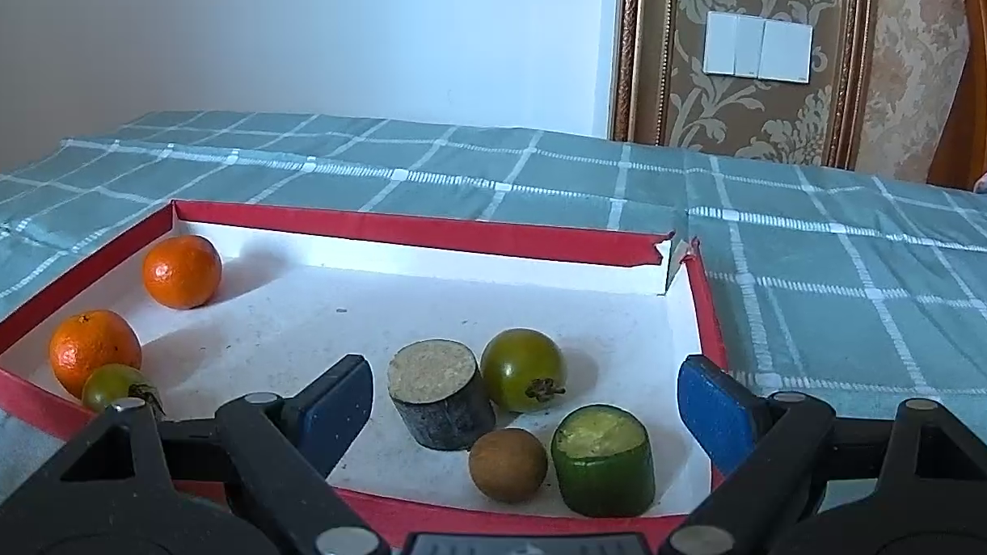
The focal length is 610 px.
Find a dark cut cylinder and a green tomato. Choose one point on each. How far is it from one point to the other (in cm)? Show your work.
Dark cut cylinder: at (435, 384), depth ≈ 20.6 cm
Green tomato: at (520, 369), depth ≈ 22.4 cm
Difference in the image plane ≈ 3.0 cm
Depth difference = 22.4 - 20.6 = 1.8 cm
Straight-line distance = √(difference in the image plane² + depth difference²) = √(3.0² + 1.8²) = 3.5 cm
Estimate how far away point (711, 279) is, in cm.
35.2
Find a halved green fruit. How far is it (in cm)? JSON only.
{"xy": [601, 453], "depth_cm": 17.9}
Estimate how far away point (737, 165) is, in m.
0.57
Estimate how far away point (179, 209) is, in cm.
34.1
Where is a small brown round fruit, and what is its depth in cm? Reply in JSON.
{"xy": [507, 460], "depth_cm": 18.6}
